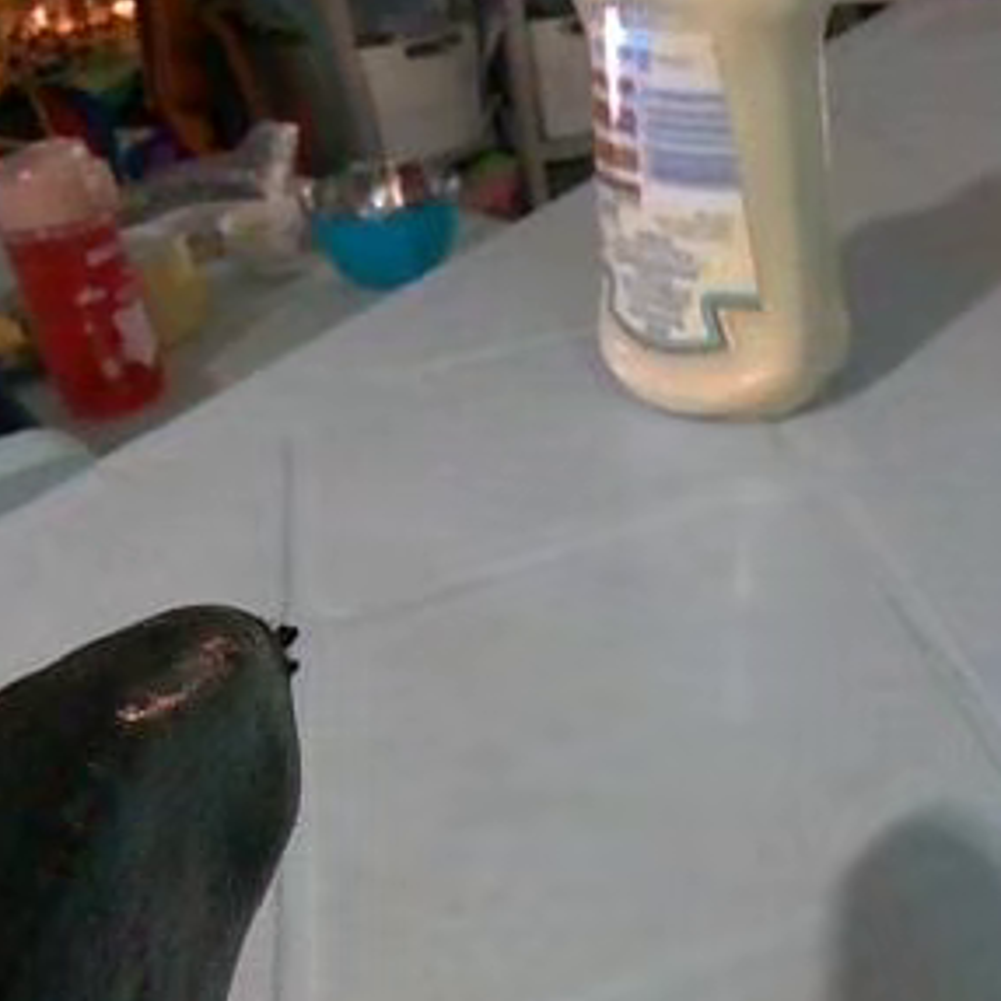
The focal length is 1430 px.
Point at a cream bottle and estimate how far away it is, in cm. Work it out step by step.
Position in the image: (712, 89)
Edge pixels: (591, 91), (826, 86)
Size in the image = √((826 - 591)² + (91 - 86)²) = 235 px
True size ≈ 5.0 cm
Distance = focal length × true size / size in the image = 1430 × 5.0 / 235 = 30.4 cm
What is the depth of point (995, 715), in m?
0.233
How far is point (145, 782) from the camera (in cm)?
7.5
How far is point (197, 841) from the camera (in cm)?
8.3
